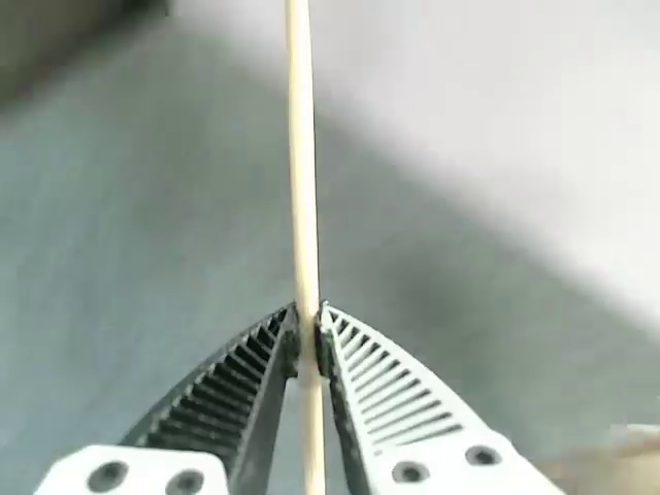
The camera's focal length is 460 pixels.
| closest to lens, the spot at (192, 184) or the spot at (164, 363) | spot at (164, 363) |
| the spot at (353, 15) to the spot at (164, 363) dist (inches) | 11.1 |
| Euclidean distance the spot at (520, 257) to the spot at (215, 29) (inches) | 14.0 |
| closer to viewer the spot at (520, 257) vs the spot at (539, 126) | spot at (539, 126) |
